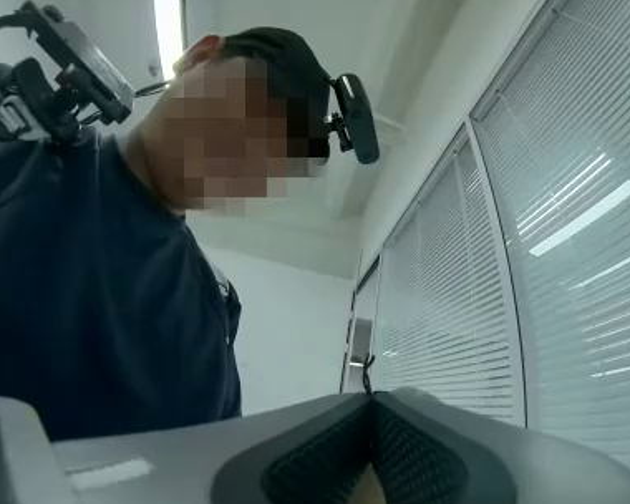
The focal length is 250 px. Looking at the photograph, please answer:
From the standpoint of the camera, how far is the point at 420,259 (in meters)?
1.137

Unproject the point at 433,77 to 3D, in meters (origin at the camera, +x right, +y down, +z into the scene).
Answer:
(0.796, -1.307, 1.492)

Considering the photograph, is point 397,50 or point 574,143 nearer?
point 574,143

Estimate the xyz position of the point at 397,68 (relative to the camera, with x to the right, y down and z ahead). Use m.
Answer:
(0.583, -1.486, 1.693)

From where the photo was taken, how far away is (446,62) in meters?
1.269

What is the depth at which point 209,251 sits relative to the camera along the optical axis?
2780mm

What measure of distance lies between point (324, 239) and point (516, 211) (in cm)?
243.4

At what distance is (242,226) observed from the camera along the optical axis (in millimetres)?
2946

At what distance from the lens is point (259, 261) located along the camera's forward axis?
9.010 feet

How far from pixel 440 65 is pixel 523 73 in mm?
1104

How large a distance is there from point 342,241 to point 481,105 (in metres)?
2.204

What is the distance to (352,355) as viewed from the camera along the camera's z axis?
7.327 ft

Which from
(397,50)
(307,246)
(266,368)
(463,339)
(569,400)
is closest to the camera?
(569,400)

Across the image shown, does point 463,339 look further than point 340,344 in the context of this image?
No

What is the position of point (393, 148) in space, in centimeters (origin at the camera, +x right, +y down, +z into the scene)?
(71.0, -99.6, 219.5)

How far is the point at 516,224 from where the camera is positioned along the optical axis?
0.510 meters

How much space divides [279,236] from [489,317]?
2.552m

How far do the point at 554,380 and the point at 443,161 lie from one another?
3.503 feet

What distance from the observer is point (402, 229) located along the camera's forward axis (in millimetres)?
1571

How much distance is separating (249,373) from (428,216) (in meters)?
2.055

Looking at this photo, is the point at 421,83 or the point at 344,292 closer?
the point at 421,83

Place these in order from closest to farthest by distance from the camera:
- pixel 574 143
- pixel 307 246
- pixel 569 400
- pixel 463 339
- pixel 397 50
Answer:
pixel 569 400 < pixel 574 143 < pixel 463 339 < pixel 397 50 < pixel 307 246

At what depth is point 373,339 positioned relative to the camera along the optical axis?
151.0cm
